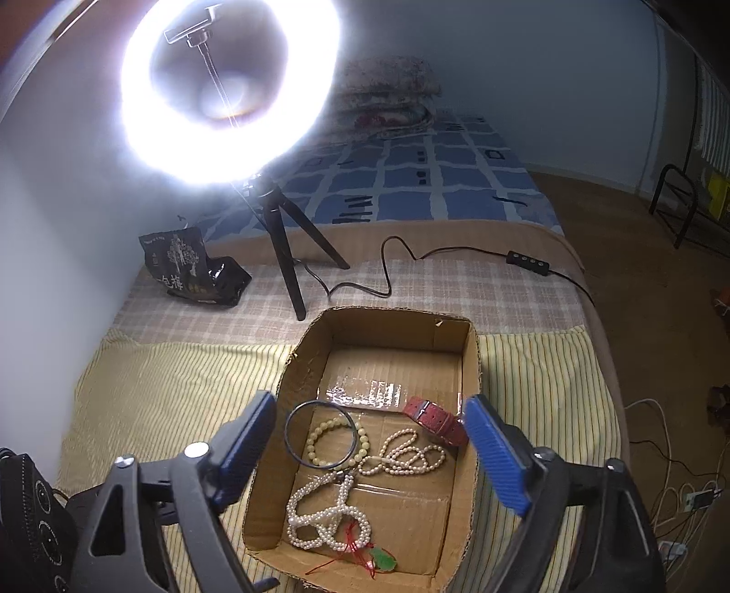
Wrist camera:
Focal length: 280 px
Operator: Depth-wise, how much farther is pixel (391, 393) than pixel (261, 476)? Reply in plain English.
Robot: 0.084 m more distance.
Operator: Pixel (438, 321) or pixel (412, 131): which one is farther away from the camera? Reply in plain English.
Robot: Pixel (412, 131) is more distant.
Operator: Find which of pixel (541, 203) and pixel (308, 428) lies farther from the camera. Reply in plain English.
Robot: Pixel (541, 203) is the more distant one.
